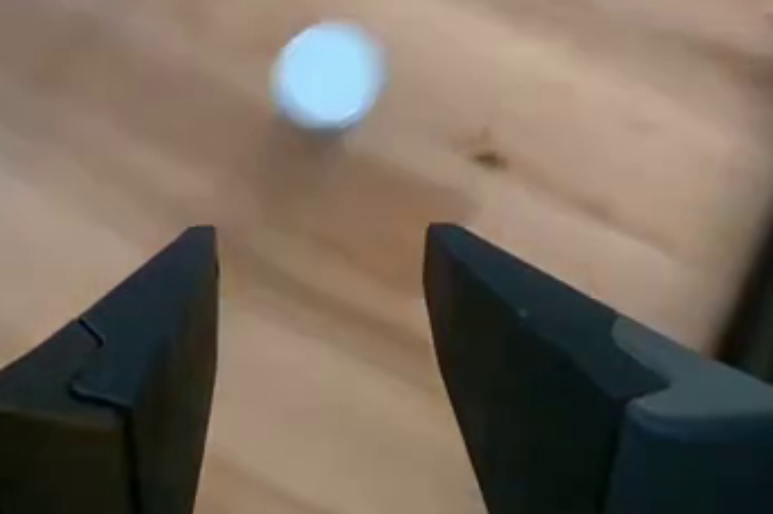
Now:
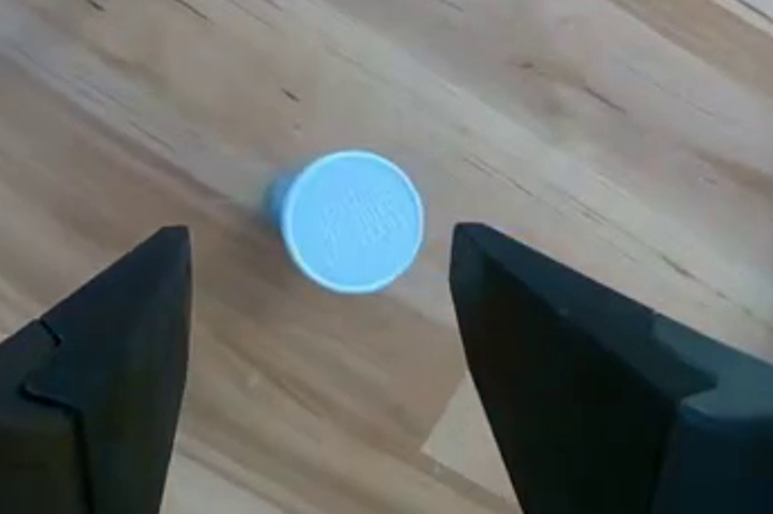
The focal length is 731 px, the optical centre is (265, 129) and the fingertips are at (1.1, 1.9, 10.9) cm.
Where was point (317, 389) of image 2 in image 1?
[354, 248]
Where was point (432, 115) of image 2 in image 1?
[421, 26]
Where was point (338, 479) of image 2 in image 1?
[376, 319]
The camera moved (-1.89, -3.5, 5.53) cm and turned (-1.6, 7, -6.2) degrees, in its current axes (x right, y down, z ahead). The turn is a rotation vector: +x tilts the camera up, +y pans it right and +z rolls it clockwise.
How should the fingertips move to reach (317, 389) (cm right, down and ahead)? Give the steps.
Match in image 1: (354, 248)
Lens distortion: small
Corrected for the turn = (354, 248) rotated by (1.6, -7, 6.2) degrees = (252, 230)
Disparity in y = 230 - 389 = -159 px
Pixels from centre = 230 - 129 = 101 px
Depth = (focal length * move down - pixels from centre * move ahead) / disparity = (731 * (-3.5) - 101 * 5.53) / (-159) = (-2558.5 - 558.53) / (-159) = -3117.03 / (-159) = 19.6 cm
Right of the camera = (x - centre x) * depth / focal length = (317 - 265) * 19.6 / 731 = 1.4 cm
Down from the camera = (y - centre y) * depth / focal length = (389 - 129) * 19.6 / 731 = 7.0 cm
Offset = (right, down, depth) - fingertips = (1.4, 7.0, 19.6) - (1.1, 1.9, 10.9) = (0.3, 5.1, 8.7) cm
Between the fingers? no
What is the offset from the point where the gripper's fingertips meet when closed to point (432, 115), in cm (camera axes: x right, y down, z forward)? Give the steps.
Match in image 1: (421, 26)
Lens distortion: small
Corrected for the turn = (421, 26) rotated by (1.6, -7, 6.2) degrees = (341, 20)
Disparity in y = 20 - 115 = -95 px
Pixels from centre = 20 - 129 = -109 px
Depth = (focal length * move down - pixels from centre * move ahead) / disparity = (731 * (-3.5) - (-109) * 5.53) / (-95) = (-2558.5 - (-602.77)) / (-95) = -1955.73 / (-95) = 20.6 cm
Right of the camera = (x - centre x) * depth / focal length = (432 - 265) * 20.6 / 731 = 4.7 cm
Down from the camera = (y - centre y) * depth / focal length = (115 - 129) * 20.6 / 731 = -0.4 cm
Offset = (right, down, depth) - fingertips = (4.7, -0.4, 20.6) - (1.1, 1.9, 10.9) = (3.6, -2.3, 9.7) cm
Between the fingers? no
